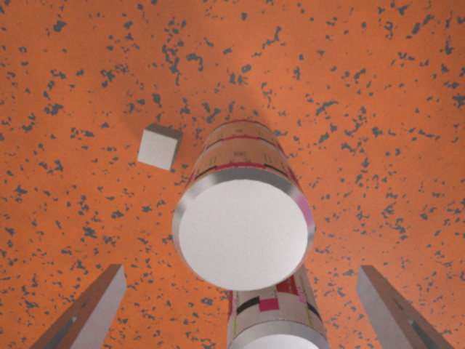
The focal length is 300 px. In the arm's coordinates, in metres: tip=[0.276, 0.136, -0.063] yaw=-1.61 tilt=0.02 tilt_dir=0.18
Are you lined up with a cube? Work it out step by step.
Cube: at (160, 146)
Where the gripper would land: (240, 223)
Error right in the picture ≈ -0.058 m
Error up in the picture ≈ 0.009 m
Picture right, in the arm's axes = (cos(yaw), sin(yaw)) = (cos(-1.61), sin(-1.61)) = (-0.039, -0.999)
Picture up, in the arm's axes = (-sin(yaw), cos(yaw)) = (0.999, -0.039)
Move = error right × picture right + error up × picture up = -0.058 × (-0.039, -0.999) + 0.009 × (0.999, -0.039) = (0.011, 0.058) m
Goal = tip + move = (0.276, 0.136) + (0.011, 0.058) = (0.287, 0.194) m
Distance to move = √(0.011² + 0.058²) = 0.059 m
Lined up (within 0.02 m)? 0.059 ≥ 0.02, so no
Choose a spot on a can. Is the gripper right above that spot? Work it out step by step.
Can: at (243, 211)
Where the gripper would land: (240, 223)
Error right in the picture ≈ 0.002 m
Error up in the picture ≈ 0.006 m
Picture right, in the arm's axes = (cos(yaw), sin(yaw)) = (cos(-1.61), sin(-1.61)) = (-0.039, -0.999)
Picture up, in the arm's axes = (-sin(yaw), cos(yaw)) = (0.999, -0.039)
Move = error right × picture right + error up × picture up = 0.002 × (-0.039, -0.999) + 0.006 × (0.999, -0.039) = (0.006, -0.002) m
Goal = tip + move = (0.276, 0.136) + (0.006, -0.002) = (0.282, 0.134) m
Distance to move = √(0.006² + (-0.002)²) = 0.006 m
Lined up (within 0.02 m)? 0.006 < 0.02, so yes
